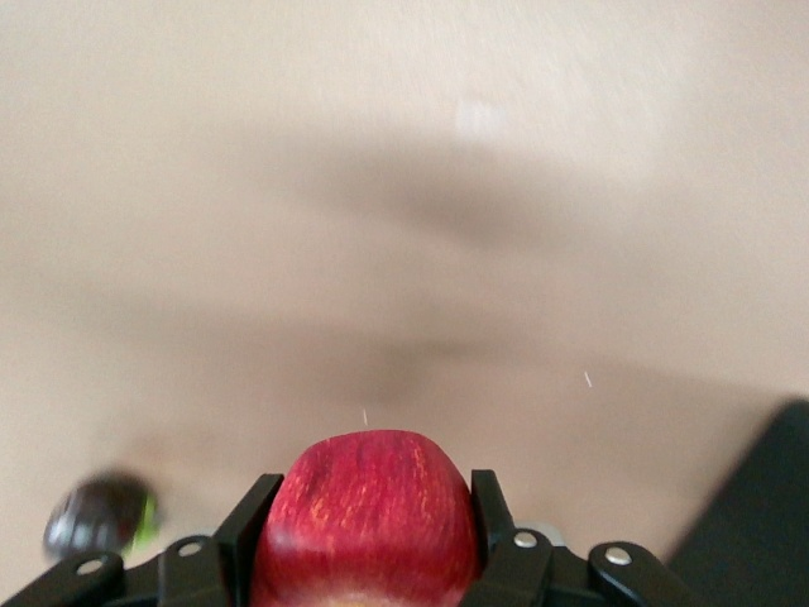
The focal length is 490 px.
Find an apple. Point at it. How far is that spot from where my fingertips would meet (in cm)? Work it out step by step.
Where the fingertips would meet: pixel (377, 494), depth ≈ 16.4 cm
Apple: pixel (367, 516), depth ≈ 12.1 cm
Forward = object depth − fingertip depth = 12.1 − 16.4 = -4.3 cm
Right of the fingertips ≈ 0.0 cm
Down from the fingertips ≈ -1.1 cm
Total distance = √(forward² + right² + down²) = √((-4.3)² + 0.0² + (-1.1)²) = 4.4 cm
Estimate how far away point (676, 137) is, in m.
0.246
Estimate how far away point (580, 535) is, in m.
0.350
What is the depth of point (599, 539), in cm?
34.9
